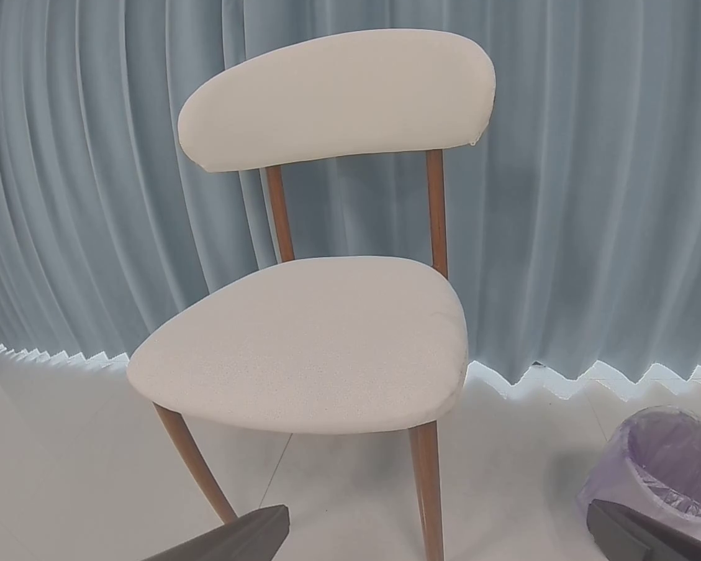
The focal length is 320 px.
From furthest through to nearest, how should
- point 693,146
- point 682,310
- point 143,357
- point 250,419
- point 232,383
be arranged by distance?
point 682,310
point 693,146
point 143,357
point 232,383
point 250,419

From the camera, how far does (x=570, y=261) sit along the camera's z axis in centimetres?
65.1

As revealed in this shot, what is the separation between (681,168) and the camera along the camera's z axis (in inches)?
18.34

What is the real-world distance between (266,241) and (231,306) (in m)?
0.356

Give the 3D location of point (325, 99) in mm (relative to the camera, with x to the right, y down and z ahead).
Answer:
(-46, -265, 463)

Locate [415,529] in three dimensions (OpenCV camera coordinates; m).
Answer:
(0.101, 0.463, 0.481)

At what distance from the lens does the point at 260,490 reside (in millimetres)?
623

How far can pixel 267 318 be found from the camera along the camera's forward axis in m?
0.398

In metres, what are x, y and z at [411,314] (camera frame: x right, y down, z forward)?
(0.067, 0.037, 0.352)

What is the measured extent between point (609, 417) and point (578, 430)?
11.3 centimetres

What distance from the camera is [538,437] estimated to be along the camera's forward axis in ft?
1.984

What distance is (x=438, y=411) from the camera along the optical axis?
9.34 inches

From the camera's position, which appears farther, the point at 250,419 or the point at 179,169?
the point at 179,169

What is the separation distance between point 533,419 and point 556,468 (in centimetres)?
15.7

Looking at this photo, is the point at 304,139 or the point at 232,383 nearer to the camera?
the point at 232,383

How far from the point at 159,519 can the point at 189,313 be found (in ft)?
1.742

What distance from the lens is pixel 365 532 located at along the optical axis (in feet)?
1.628

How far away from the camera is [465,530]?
45.1 cm

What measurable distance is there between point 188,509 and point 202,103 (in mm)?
779

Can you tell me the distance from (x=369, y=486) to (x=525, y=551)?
344 millimetres

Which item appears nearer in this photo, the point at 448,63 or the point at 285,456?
the point at 448,63

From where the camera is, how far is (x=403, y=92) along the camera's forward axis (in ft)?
1.381

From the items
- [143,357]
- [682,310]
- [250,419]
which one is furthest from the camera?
[682,310]
